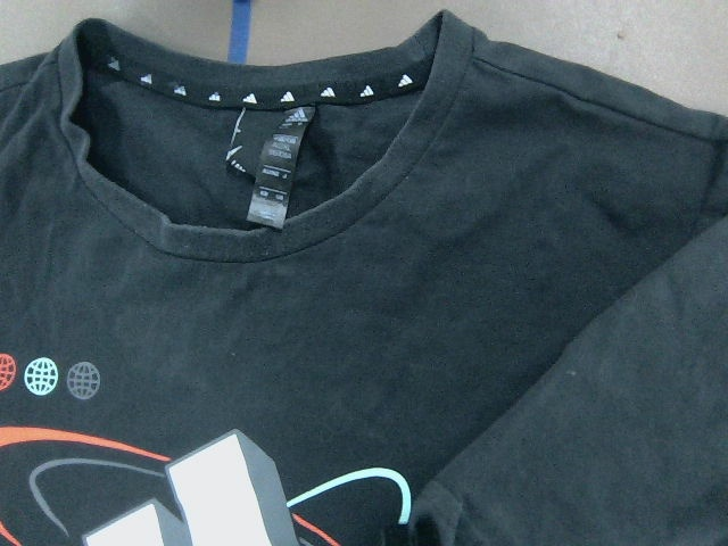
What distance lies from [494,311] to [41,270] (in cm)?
21.5

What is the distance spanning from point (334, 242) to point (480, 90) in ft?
0.314

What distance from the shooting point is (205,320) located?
9.44 inches

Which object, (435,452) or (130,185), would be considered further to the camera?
(130,185)

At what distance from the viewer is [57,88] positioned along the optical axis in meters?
0.260

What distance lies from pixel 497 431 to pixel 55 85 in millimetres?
264

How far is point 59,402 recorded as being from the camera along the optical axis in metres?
0.243

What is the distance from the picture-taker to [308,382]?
23.0 centimetres

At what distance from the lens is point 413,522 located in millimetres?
196

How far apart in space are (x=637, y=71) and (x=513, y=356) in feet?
0.472

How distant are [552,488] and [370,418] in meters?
0.076

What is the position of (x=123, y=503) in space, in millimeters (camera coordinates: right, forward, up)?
(-107, 232, -103)

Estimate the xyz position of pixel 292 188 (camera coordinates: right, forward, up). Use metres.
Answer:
(-0.034, 0.245, 0.039)

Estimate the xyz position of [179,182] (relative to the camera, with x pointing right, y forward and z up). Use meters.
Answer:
(-0.090, 0.254, 0.043)

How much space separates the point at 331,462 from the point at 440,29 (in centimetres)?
20.2

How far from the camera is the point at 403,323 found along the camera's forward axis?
0.230 m

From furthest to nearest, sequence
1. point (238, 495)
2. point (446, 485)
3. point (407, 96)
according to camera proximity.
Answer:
point (407, 96) > point (238, 495) > point (446, 485)

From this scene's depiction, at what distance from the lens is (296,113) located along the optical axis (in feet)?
0.822

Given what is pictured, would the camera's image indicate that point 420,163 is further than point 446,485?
Yes

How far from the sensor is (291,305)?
0.774ft

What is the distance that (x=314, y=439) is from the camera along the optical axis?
8.88 inches

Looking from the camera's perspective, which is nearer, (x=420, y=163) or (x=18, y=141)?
(x=420, y=163)

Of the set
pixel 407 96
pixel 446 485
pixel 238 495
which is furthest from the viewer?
pixel 407 96
